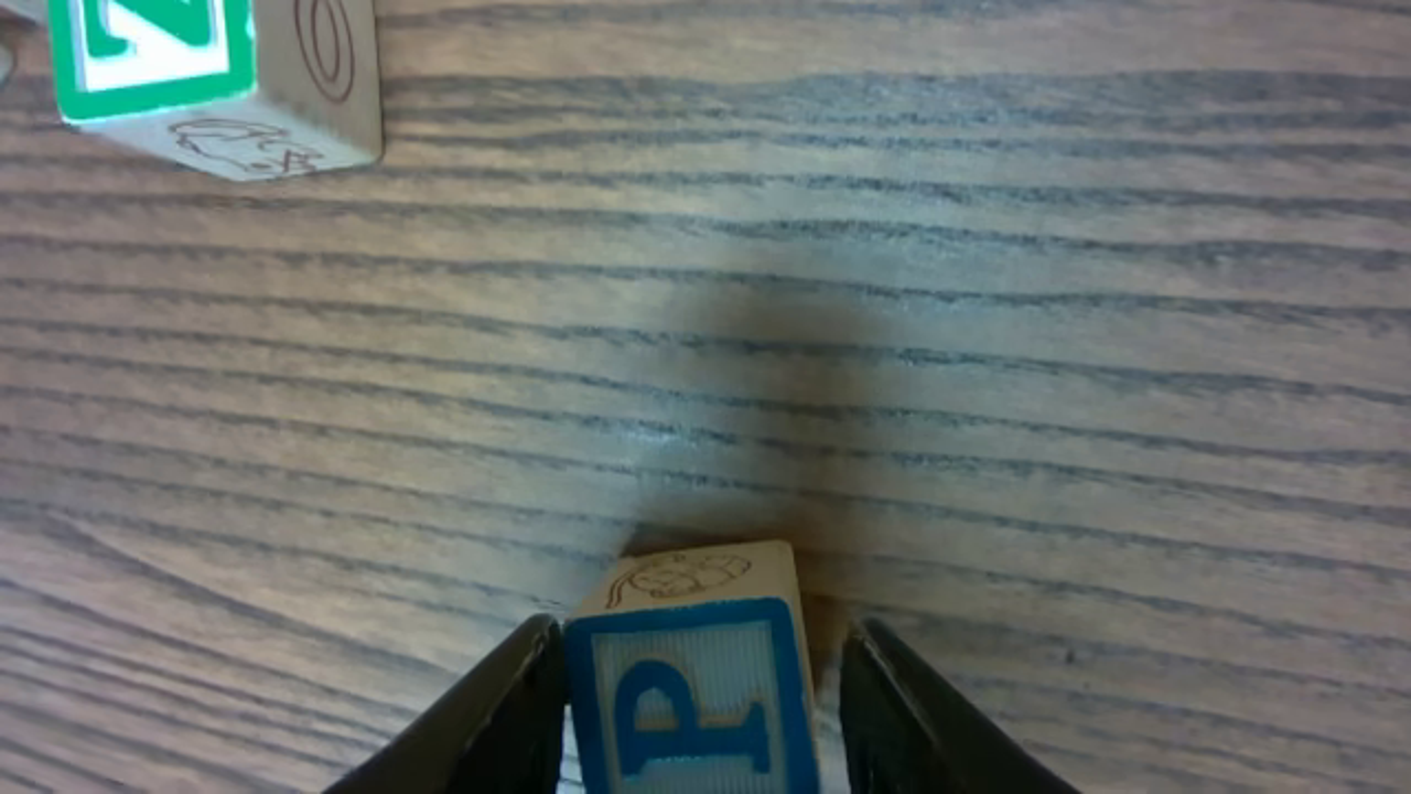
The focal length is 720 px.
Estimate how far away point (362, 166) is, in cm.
12.3
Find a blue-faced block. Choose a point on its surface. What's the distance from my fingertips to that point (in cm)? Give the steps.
Where the fingertips would meet: at (697, 656), depth ≈ 9.5 cm
Blue-faced block: at (688, 658), depth ≈ 8.5 cm
Forward = object depth - fingertip depth = 8.5 - 9.5 = -1.0 cm
Right of the fingertips ≈ -0.1 cm
Down from the fingertips ≈ -0.3 cm
Total distance = √(forward² + right² + down²) = √((-1.0)² + (-0.1)² + (-0.3)²) = 1.0 cm
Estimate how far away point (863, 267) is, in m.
0.11
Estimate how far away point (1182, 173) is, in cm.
10.7
